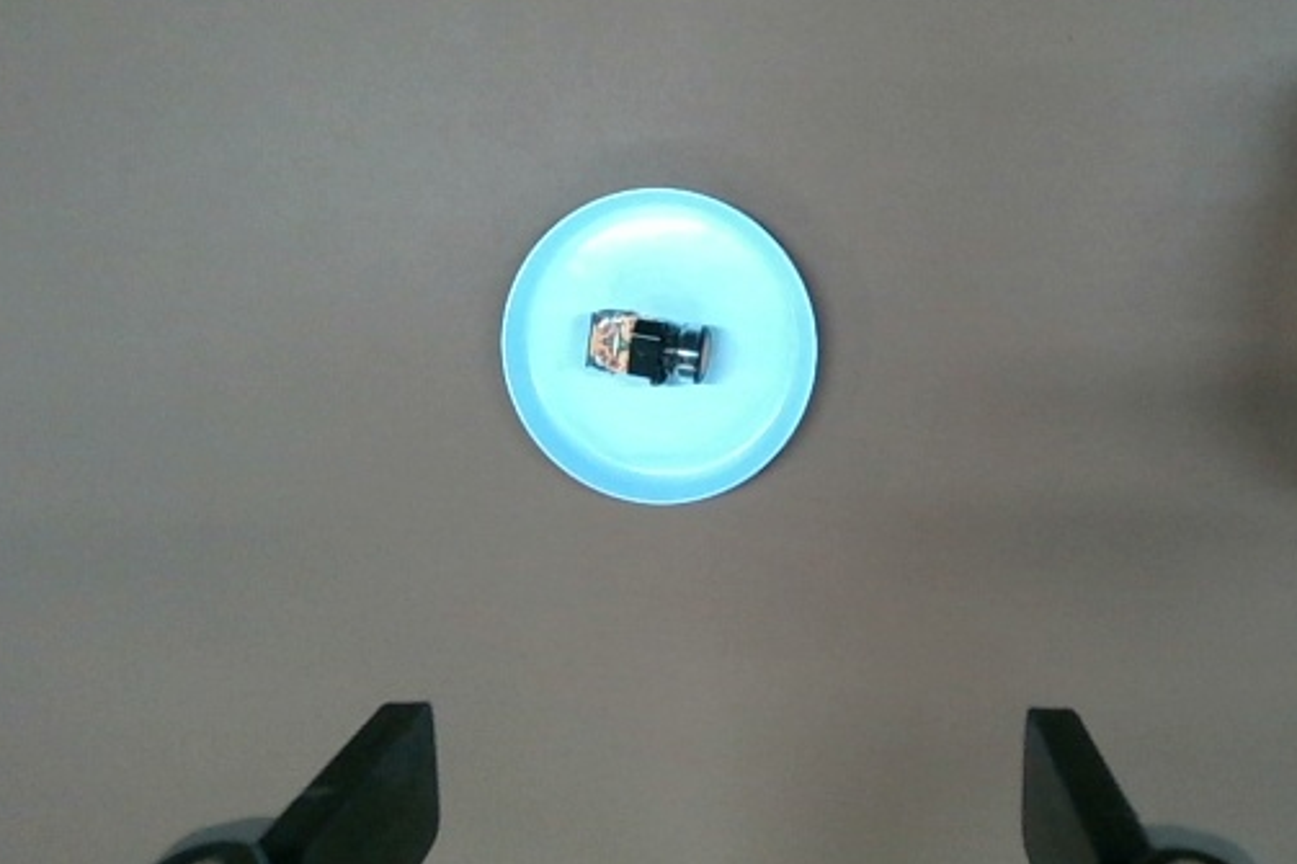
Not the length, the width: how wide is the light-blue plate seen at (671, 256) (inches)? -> 7.3
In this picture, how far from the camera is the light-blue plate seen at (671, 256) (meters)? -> 0.595
